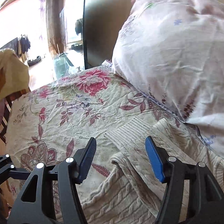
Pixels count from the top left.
Input: Estimate how far the spot at (114, 51) lies from the spot at (126, 197) in the physical scene. Give it in cm. Tell me briefly.
Output: Approximately 35.7 centimeters.
Input: The spot at (114, 51) and the spot at (146, 172): which of them is farther from the lens? Answer in a sentence.
Output: The spot at (114, 51) is more distant.
Input: The spot at (67, 105) — depth? Give it in cm. Answer in a sentence.
Output: I'd say 25.1 centimeters.
Input: If you measured straight from the spot at (67, 105) to the spot at (209, 124) with a ruler, what would you get? Give it in cm. Answer in a sentence.
Output: They're about 30.9 centimeters apart.
Input: Between the spot at (135, 39) and the spot at (146, 172), what's the distance? Give it in cm. Tell me briefly.
Output: approx 27.1 centimeters
Input: The spot at (209, 124) is less than 9 centimeters from camera, true? Answer yes or no.
Output: no
